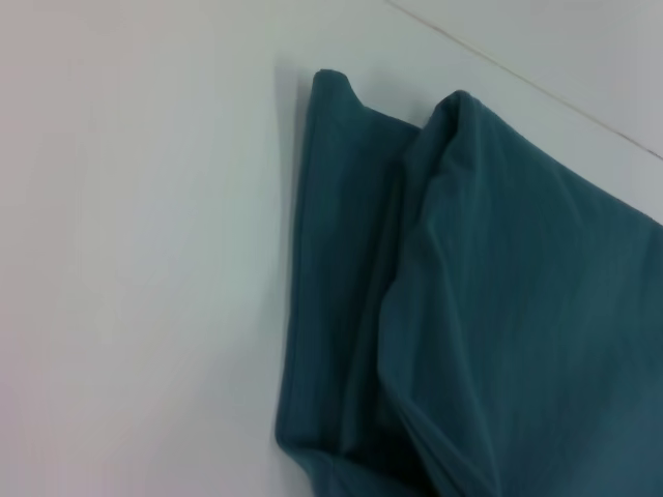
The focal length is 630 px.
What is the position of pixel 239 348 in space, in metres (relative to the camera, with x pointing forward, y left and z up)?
(0.209, 0.028, -0.032)

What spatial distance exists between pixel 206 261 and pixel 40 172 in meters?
0.058

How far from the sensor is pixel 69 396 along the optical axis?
17.7 cm

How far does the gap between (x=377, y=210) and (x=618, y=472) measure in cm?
15.5

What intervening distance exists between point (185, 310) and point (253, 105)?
9.1 centimetres

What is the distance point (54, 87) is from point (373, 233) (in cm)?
12.6

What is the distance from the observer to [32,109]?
0.662ft

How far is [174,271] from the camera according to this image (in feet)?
0.679

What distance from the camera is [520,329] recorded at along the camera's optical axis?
270mm

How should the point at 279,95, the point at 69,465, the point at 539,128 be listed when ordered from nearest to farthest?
1. the point at 69,465
2. the point at 279,95
3. the point at 539,128

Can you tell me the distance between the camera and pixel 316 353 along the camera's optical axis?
0.223 metres

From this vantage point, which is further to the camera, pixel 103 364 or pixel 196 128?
pixel 196 128

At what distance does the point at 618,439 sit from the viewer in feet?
0.921

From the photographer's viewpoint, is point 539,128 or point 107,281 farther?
point 539,128

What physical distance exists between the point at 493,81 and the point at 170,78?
7.31 inches

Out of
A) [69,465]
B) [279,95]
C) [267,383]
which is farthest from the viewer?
[279,95]

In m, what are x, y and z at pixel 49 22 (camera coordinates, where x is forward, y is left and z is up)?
(0.216, 0.094, 0.078)

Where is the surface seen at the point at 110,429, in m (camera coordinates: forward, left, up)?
(0.179, 0.060, -0.050)

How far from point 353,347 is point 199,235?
0.225 ft

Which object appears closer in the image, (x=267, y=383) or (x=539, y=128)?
(x=267, y=383)

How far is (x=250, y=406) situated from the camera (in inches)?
8.02

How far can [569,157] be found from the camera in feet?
1.162

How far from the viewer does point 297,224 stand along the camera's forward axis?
9.45 inches
